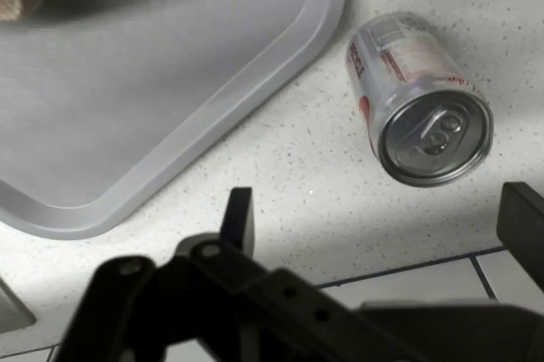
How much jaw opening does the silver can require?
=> 52 millimetres.
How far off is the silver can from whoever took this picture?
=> 201 millimetres.
